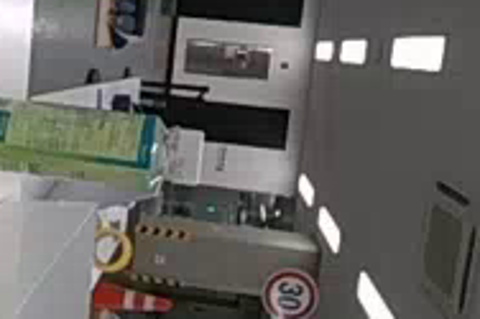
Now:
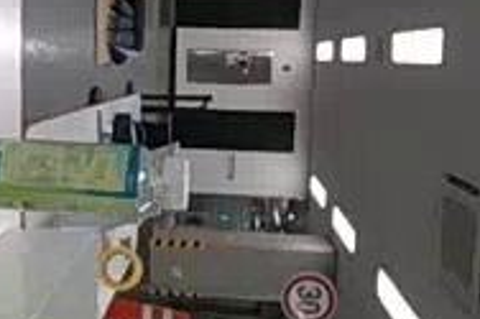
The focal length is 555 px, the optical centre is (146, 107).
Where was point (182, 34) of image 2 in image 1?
[183, 23]
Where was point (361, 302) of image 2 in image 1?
[341, 302]
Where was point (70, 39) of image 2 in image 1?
[71, 19]
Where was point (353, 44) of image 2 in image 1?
[354, 46]
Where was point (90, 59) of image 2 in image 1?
[90, 41]
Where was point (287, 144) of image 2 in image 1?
[279, 140]
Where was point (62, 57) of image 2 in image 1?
[62, 36]
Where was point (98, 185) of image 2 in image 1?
[109, 153]
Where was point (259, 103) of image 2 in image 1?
[254, 98]
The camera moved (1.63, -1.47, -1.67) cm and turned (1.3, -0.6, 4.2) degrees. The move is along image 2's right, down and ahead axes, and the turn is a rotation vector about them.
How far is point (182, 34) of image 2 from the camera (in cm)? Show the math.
Same point in image 1: (183, 23)
Lens distortion: small
Without the rotation = (183, 23) rotated by (-1.3, 0.6, -4.2) degrees = (183, 33)
Disparity in x = 183 − 182 = 1 px, too small to triangulate
Depth ≈ 1068.1 cm
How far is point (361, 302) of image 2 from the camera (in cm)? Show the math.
Same point in image 1: (341, 302)
Lens distortion: small
Without the rotation = (341, 302) rotated by (-1.3, 0.6, -4.2) degrees = (364, 302)
Disparity in x = 364 − 361 = 3 px, too small to triangulate
Depth ≈ 637.4 cm
